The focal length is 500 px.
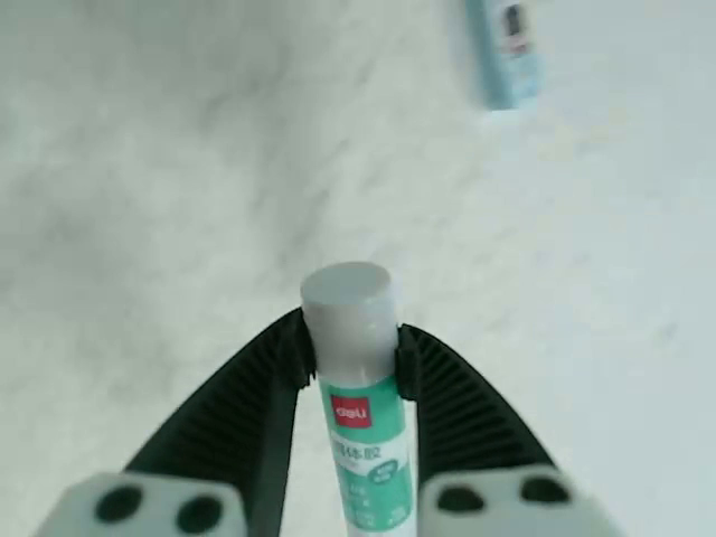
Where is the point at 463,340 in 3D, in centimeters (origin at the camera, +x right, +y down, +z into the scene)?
(4.5, 3.4, 24.1)

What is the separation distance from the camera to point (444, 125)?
21.4 centimetres

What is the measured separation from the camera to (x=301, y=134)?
19.5cm

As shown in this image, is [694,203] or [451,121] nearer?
[451,121]

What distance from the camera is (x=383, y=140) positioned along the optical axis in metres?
0.206

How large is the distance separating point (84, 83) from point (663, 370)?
317 millimetres

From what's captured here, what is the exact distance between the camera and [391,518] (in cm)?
14.9

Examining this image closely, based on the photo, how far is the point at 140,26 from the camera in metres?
0.170

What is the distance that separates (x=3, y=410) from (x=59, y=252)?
61 mm

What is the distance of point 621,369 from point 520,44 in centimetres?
18.2

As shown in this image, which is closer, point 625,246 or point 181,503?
point 181,503

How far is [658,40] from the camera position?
0.788 feet

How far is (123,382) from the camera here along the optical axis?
0.193m

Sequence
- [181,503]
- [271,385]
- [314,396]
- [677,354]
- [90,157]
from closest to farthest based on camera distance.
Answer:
1. [181,503]
2. [271,385]
3. [90,157]
4. [314,396]
5. [677,354]

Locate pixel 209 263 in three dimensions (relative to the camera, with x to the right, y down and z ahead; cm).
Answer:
(-6.2, -0.2, 19.4)

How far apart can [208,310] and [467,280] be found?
0.378ft

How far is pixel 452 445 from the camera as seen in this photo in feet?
0.308
